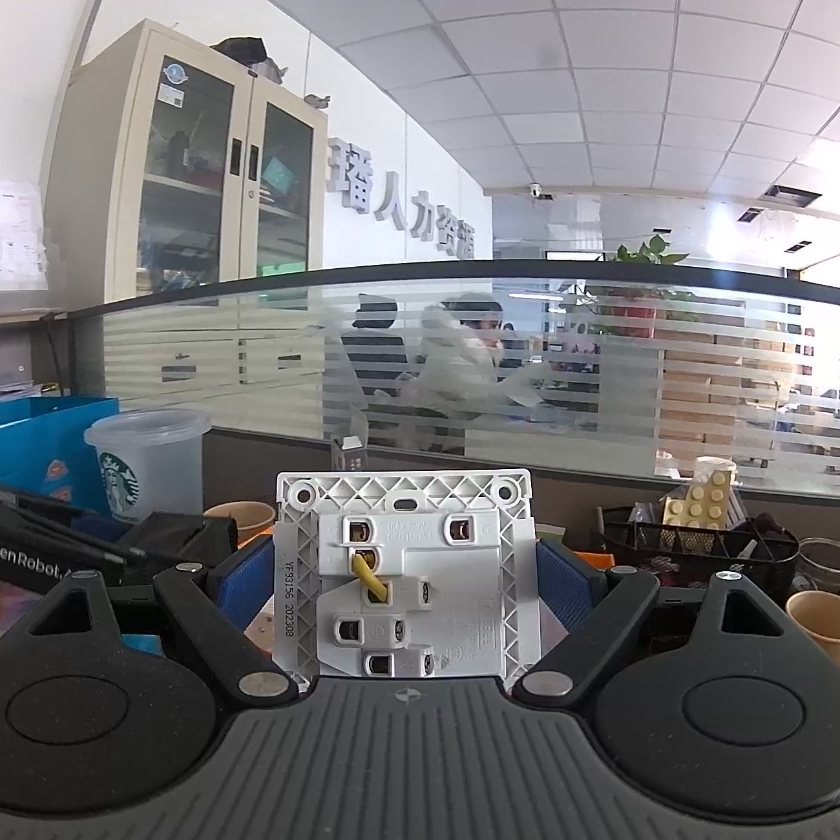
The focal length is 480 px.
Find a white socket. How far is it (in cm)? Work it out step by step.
Location: (402, 570)
Opposite edges: (275, 576), (536, 573)
Apparent size = √((536 - 275)² + (576 - 573)²) = 261 px
Actual size ≈ 6.9 cm
Distance = focal length × actual size / apparent size = 480 × 6.9 / 261 = 12.7 cm
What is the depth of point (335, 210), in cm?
226.1
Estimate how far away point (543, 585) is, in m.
0.115
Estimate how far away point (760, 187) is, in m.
3.111
